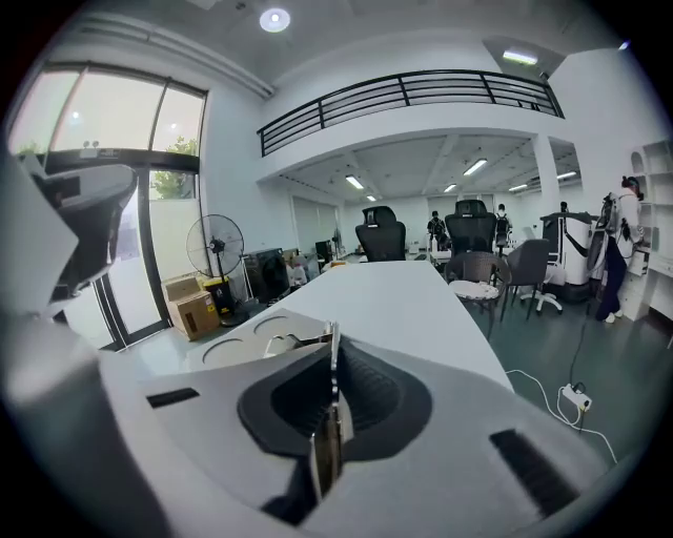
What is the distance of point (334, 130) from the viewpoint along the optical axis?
2140 mm

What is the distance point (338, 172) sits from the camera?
3.783m

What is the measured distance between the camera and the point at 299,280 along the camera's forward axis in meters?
3.108

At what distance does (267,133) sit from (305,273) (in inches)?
131.78

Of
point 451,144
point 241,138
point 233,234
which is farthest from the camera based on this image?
point 241,138

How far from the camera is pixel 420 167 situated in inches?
134.80

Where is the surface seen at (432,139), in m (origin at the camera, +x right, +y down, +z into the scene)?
(1.696, -2.238, 2.140)

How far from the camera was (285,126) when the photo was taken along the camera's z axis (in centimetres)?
260.0

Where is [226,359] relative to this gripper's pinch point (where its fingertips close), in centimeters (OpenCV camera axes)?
(-17.2, 10.1, 9.2)

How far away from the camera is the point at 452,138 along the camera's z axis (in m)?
1.875

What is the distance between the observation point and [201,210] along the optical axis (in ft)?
7.129

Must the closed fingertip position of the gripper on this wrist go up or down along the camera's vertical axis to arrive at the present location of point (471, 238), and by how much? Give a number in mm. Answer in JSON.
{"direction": "up", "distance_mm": 304}

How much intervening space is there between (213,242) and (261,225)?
64.59 inches

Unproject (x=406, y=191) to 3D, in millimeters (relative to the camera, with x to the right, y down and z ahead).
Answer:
(2714, -2867, 5676)

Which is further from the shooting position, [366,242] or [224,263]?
[224,263]

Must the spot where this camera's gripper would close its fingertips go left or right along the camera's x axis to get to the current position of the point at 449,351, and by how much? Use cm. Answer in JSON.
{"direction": "right", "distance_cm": 18.5}

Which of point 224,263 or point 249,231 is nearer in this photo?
point 224,263

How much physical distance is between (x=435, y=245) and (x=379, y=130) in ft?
6.369

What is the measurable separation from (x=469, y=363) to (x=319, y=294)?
1.569 ft

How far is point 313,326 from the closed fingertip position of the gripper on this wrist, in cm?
19.9

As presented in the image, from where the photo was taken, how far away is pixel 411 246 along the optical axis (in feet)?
20.584

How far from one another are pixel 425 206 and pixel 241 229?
21.429 feet

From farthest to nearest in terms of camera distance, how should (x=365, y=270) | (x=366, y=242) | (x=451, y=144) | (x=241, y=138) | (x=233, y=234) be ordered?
(x=241, y=138), (x=451, y=144), (x=233, y=234), (x=366, y=242), (x=365, y=270)

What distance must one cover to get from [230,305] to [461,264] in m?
2.978

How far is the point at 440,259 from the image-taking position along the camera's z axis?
2055mm

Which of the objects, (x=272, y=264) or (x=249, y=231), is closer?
(x=272, y=264)

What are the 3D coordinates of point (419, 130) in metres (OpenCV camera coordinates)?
(1.146, -1.887, 1.695)
